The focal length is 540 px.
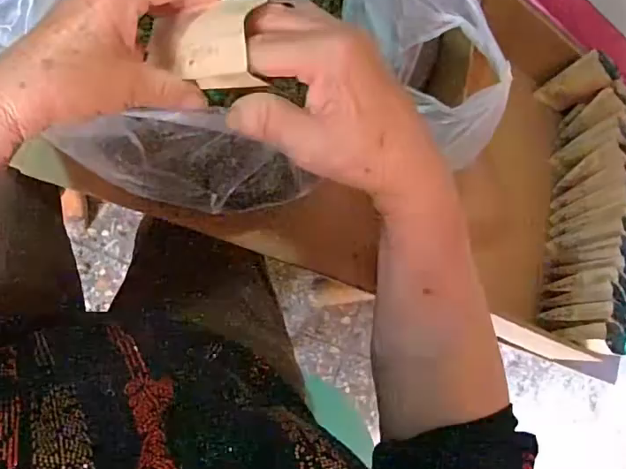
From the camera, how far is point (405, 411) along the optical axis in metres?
0.333

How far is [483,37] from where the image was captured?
35.6 centimetres

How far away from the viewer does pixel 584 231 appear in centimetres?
55.5

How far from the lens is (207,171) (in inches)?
14.69

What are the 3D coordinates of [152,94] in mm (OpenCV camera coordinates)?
(-83, -75, 271)

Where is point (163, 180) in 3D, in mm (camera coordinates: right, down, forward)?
(-103, -38, 363)

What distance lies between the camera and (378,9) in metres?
0.389

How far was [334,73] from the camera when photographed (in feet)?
0.801

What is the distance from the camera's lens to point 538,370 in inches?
51.80

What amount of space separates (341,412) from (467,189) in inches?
10.81

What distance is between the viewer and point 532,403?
4.364 ft

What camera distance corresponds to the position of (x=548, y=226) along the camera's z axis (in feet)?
1.965

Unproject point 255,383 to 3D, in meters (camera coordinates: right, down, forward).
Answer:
(-0.042, 0.115, 0.407)
